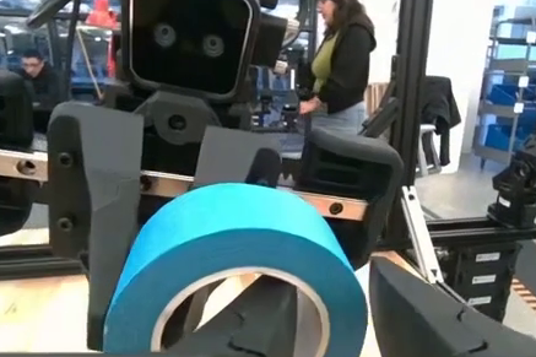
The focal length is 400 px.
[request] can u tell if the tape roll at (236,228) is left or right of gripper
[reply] left
